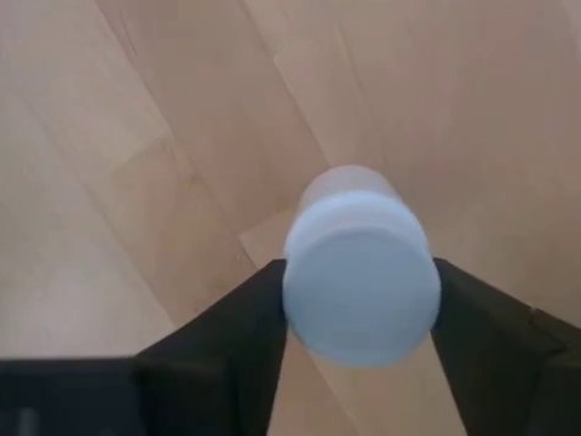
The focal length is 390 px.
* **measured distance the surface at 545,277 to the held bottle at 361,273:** 11.3 centimeters
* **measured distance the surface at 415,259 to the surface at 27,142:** 16.7 centimeters
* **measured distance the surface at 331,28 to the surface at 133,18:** 7.4 centimeters
